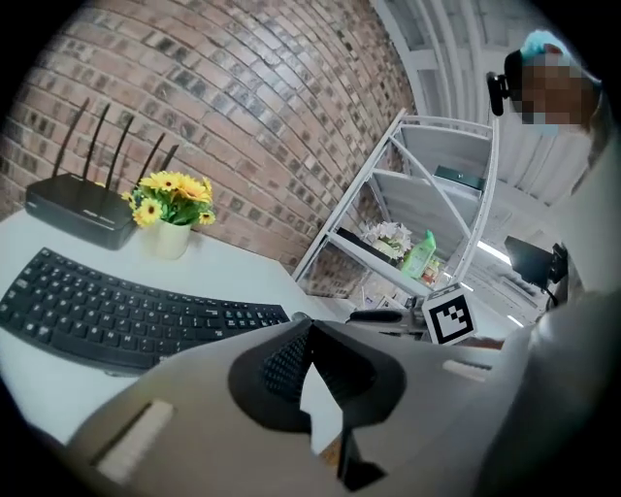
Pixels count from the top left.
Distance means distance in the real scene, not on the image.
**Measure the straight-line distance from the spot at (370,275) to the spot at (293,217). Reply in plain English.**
Around 1108 millimetres, point to point.

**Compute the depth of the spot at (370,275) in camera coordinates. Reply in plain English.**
The spot at (370,275) sits about 1406 millimetres away.

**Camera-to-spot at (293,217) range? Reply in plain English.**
That's 644 millimetres.

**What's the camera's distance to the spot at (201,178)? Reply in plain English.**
Depth: 369 millimetres.

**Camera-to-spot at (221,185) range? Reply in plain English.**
Roughly 417 millimetres from the viewpoint.

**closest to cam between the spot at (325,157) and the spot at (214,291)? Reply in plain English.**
The spot at (214,291) sits closer.

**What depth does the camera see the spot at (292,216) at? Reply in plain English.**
Close to 639 millimetres.

